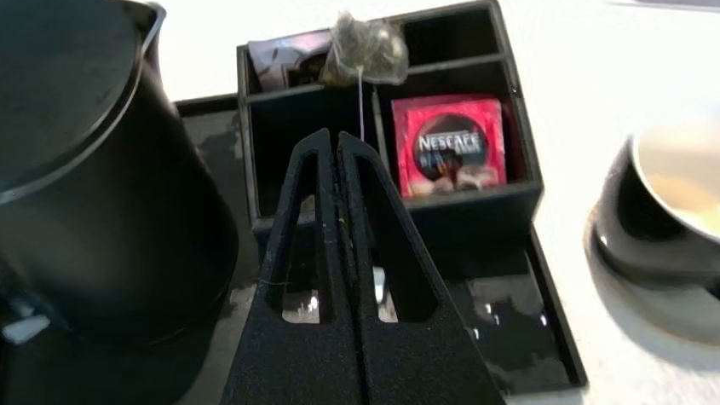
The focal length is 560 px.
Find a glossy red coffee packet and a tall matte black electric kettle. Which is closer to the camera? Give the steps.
Glossy red coffee packet: at (450, 140), depth: about 34.5 cm
Tall matte black electric kettle: at (18, 140), depth: about 21.8 cm
Comparison: 21.8 < 34.5
Closer: tall matte black electric kettle
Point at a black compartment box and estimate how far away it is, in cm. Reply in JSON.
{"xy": [473, 225], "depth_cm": 33.2}
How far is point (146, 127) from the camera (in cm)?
24.8
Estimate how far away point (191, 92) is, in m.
0.472
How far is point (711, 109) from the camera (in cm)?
29.5
